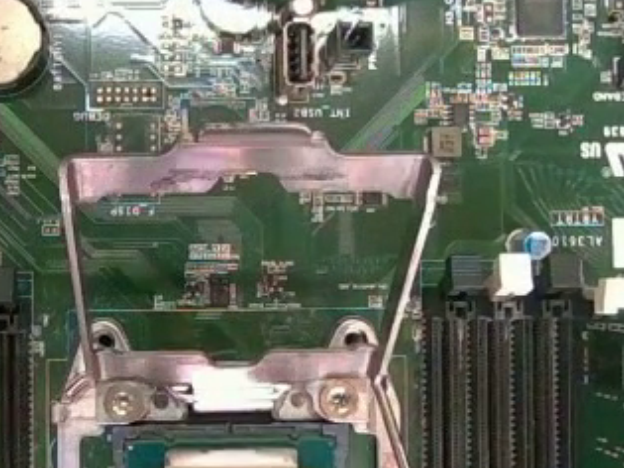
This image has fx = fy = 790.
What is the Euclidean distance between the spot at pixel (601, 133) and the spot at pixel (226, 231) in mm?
roughly 90 millimeters

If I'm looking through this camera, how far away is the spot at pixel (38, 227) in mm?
Around 169 millimeters.

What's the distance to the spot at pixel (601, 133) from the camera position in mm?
Looks like 193 millimeters.

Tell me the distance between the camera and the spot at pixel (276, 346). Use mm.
The spot at pixel (276, 346) sits about 177 millimeters away.

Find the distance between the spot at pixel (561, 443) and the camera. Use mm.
The camera is 183 millimeters from the spot at pixel (561, 443).

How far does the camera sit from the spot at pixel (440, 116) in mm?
Estimated at 186 millimeters.

